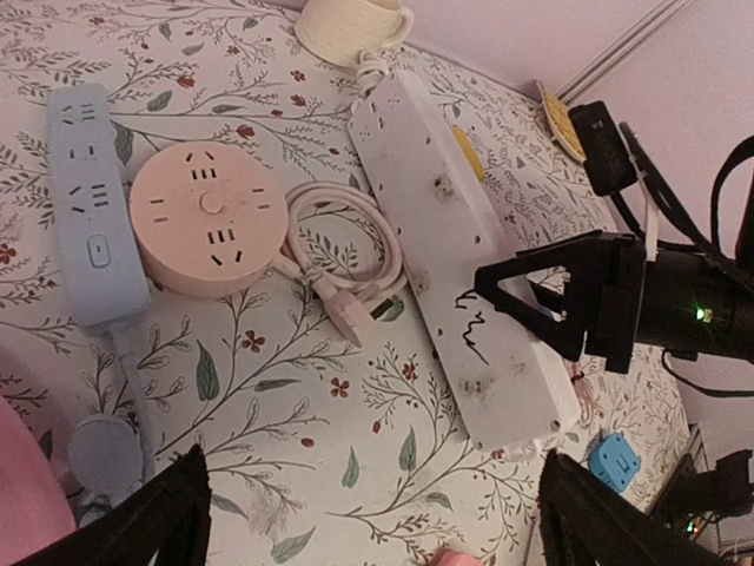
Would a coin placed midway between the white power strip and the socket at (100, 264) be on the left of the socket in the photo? No
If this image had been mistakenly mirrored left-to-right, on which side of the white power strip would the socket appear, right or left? Right
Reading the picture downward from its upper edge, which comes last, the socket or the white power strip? The white power strip
